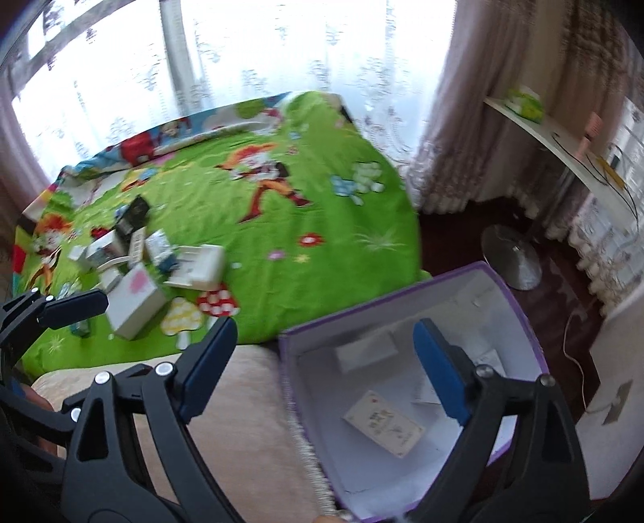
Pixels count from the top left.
deeper object, the purple bin at (519, 317) vs the spot at (261, 91): spot at (261, 91)
front-most of the spot at (240, 449), the spot at (296, 351): spot at (240, 449)
deeper of the spot at (124, 169) and the spot at (395, 314): spot at (124, 169)
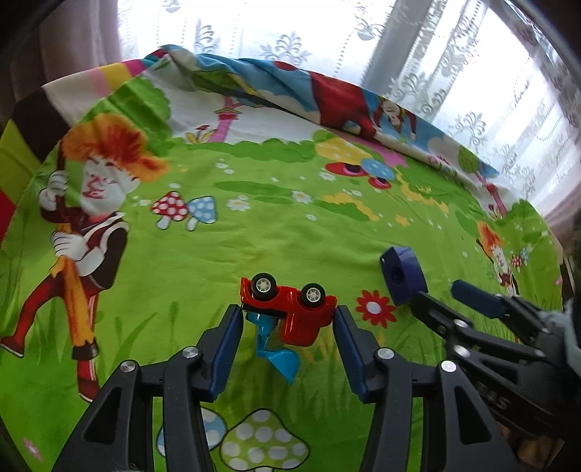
deeper object, the block at (403, 276) vs the red toy car at (290, 308): block
front-most of the spot at (384, 363), the green cartoon sheet at (254, 236): spot at (384, 363)
deeper of the spot at (464, 188) and the spot at (130, 189): spot at (464, 188)
